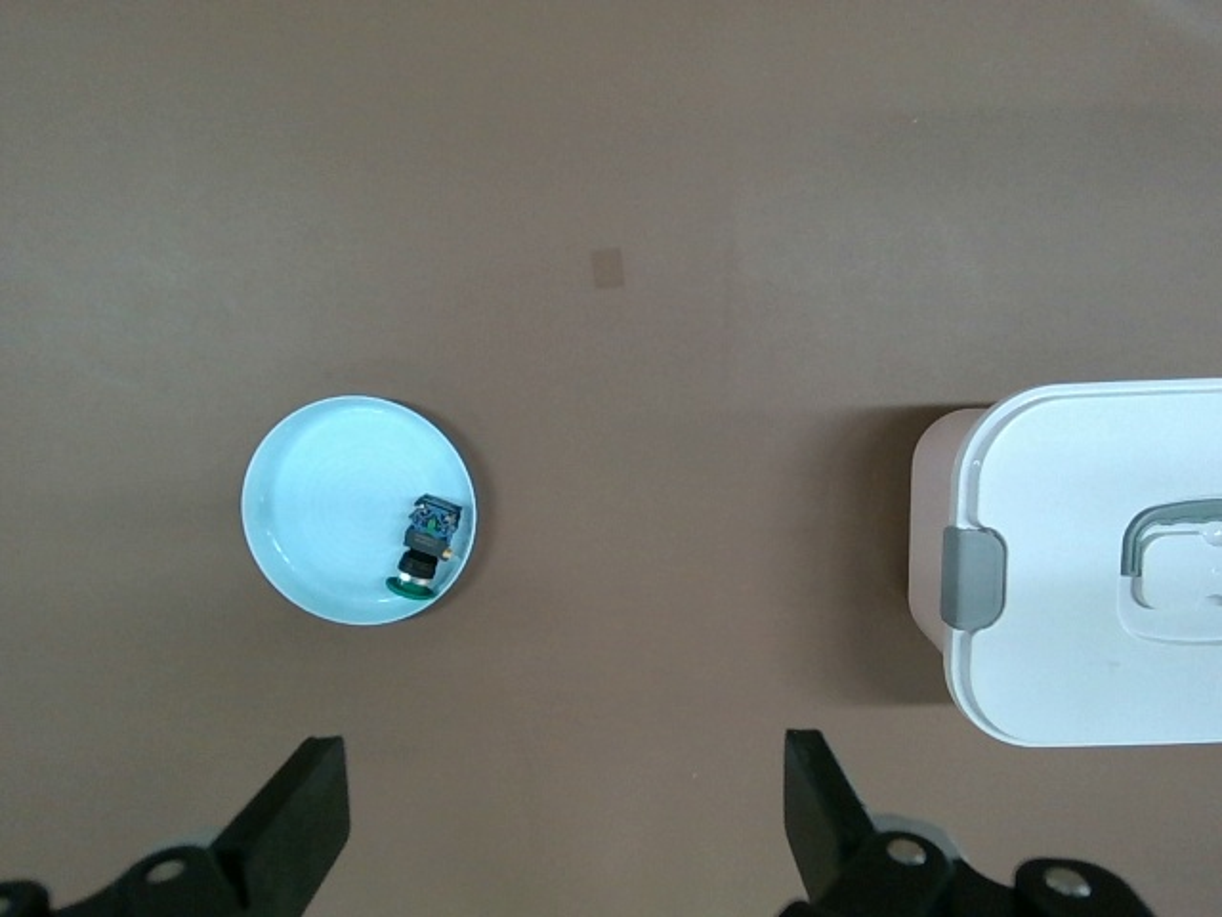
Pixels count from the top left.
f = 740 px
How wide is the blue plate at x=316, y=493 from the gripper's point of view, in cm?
18.7 cm.
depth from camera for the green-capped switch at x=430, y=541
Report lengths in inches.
22.6 in.
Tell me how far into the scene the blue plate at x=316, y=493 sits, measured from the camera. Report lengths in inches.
23.5 in.
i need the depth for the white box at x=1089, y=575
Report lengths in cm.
45.5 cm.
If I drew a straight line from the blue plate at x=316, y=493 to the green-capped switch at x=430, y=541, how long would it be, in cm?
10.7 cm.
